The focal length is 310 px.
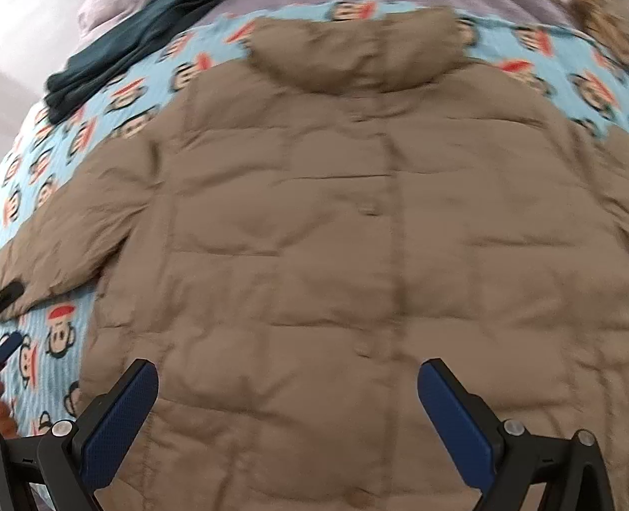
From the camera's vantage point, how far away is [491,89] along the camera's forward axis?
0.227 meters

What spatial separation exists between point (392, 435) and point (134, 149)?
0.360 m

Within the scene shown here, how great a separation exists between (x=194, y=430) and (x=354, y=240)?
0.579 ft

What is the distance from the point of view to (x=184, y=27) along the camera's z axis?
0.389m

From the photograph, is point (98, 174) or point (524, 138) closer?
point (524, 138)

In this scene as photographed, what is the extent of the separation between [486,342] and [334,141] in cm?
19.2

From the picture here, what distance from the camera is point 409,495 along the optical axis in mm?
142

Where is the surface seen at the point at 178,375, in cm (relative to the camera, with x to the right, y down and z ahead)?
(-9.7, 8.6, 19.3)

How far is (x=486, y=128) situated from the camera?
0.225 meters

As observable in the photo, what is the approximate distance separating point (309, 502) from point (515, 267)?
20.8cm

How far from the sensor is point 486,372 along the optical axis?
15.8 centimetres

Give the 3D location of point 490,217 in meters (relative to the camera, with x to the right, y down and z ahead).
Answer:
(0.130, -0.030, 0.200)

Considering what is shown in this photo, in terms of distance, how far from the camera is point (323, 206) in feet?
0.740

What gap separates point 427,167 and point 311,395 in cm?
18.7

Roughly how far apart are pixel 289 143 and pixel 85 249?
0.237m

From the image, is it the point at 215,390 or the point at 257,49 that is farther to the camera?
the point at 257,49

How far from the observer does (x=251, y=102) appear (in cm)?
26.0

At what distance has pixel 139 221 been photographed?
24.7 centimetres

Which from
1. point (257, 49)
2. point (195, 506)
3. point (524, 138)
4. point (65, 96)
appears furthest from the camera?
point (65, 96)

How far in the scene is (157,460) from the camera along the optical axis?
0.178 m

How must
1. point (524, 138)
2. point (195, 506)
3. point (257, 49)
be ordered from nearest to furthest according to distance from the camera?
point (195, 506), point (524, 138), point (257, 49)

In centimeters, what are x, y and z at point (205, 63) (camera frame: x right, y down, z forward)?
(-13.4, -25.4, 32.7)
